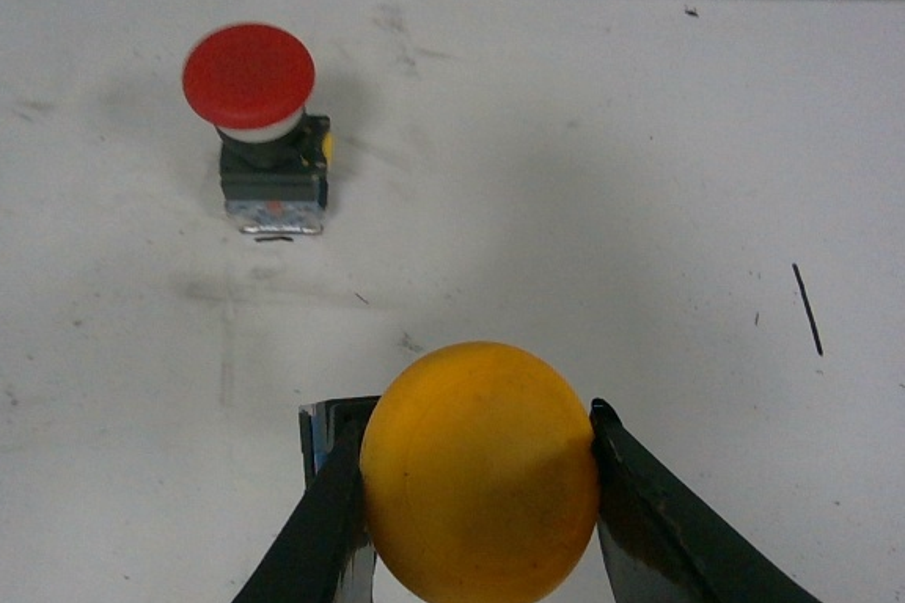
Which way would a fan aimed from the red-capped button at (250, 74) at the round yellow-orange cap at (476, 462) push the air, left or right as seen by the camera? Right.
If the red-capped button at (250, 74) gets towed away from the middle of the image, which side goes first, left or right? Left.
